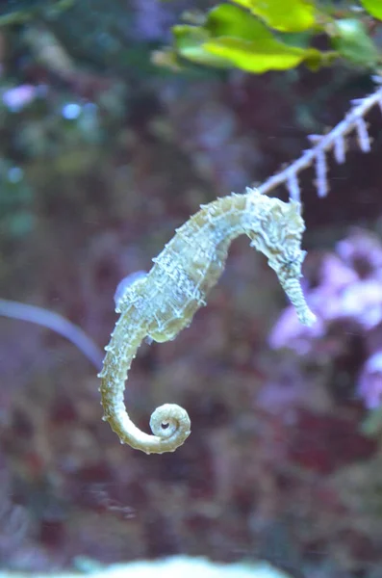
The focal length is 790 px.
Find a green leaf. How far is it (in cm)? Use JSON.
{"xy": [242, 44], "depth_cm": 20.6}
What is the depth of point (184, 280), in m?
0.162
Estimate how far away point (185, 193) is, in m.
0.271
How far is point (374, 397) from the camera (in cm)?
26.0
